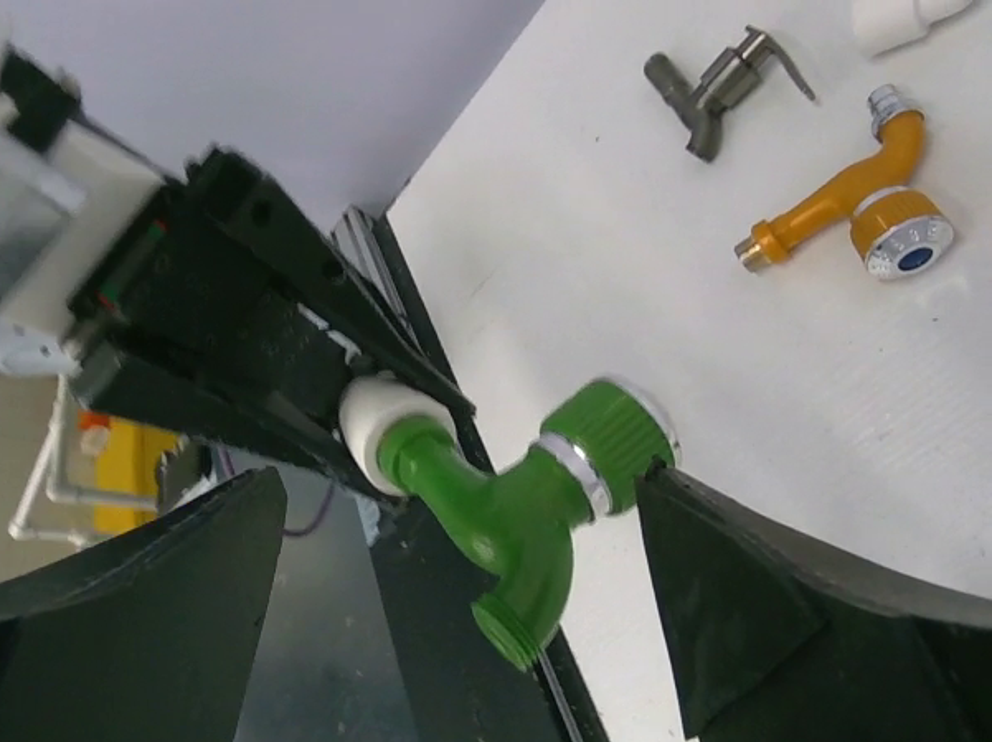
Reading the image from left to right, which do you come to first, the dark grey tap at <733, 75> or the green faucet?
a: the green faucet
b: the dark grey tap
a
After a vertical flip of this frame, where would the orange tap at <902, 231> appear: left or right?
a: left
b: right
b
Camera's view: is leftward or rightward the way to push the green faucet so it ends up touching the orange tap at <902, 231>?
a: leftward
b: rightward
b
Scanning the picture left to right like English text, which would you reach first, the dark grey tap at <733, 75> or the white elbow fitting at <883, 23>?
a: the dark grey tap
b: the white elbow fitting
a
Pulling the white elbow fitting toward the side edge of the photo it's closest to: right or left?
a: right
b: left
a
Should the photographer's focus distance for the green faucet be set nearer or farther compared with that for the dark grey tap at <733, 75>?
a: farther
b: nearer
b
